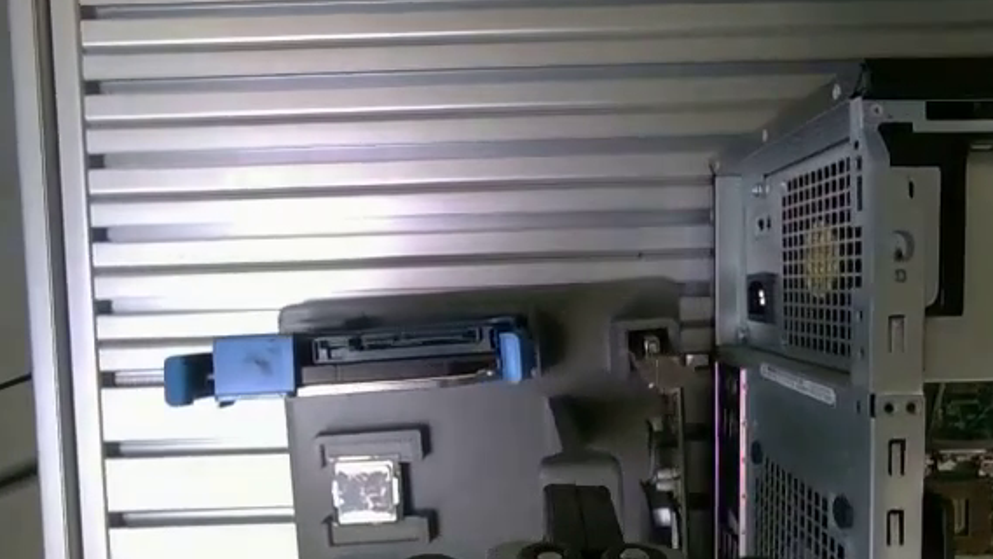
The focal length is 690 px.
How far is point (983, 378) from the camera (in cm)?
22.5
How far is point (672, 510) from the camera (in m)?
0.307
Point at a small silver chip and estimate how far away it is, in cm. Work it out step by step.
Pixel: (365, 484)
Endpoints: (332, 491), (400, 491)
Size in the image = 400 - 332 = 68 px
Actual size ≈ 3.6 cm
Depth = focal length * actual size / size in the image = 690 * 3.6 / 68 = 36.5 cm
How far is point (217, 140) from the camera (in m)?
0.373
